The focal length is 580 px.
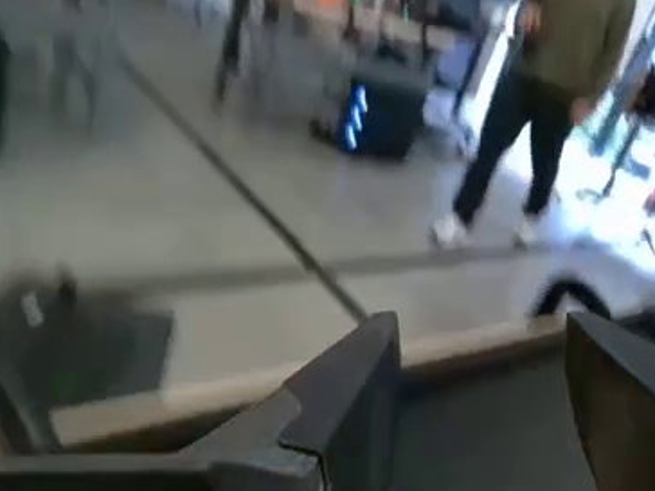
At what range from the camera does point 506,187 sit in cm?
366.4

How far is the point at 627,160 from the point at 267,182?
90.11 inches

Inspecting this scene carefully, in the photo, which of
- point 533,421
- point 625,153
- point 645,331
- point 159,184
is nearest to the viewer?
point 533,421

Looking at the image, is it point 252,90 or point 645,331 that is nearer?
point 645,331

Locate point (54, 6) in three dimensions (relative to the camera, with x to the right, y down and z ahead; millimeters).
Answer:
(-1030, -923, 2429)

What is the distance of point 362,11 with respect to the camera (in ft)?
10.624

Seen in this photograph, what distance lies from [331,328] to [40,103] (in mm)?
1954

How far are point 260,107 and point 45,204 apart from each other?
175.2cm

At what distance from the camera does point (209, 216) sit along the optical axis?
7.923 feet

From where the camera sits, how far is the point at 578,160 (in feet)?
12.074

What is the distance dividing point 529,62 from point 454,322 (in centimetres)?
107.4

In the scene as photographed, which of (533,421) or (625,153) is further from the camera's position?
(625,153)

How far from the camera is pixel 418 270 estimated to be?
7.984ft

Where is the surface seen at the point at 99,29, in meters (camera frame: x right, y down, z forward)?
(-0.884, -0.858, 2.475)

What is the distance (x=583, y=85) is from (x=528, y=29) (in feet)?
1.028

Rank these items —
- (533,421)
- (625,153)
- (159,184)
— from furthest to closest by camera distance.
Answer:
(625,153) > (159,184) > (533,421)

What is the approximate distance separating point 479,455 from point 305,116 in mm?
3621

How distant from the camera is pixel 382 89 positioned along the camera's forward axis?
127.64 inches

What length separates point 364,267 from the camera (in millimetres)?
2345

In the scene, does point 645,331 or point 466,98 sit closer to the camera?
point 645,331

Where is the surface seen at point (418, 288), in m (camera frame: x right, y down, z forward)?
(0.366, 0.171, 2.291)

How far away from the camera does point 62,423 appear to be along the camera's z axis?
14.75 inches

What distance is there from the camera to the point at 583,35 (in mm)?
2034
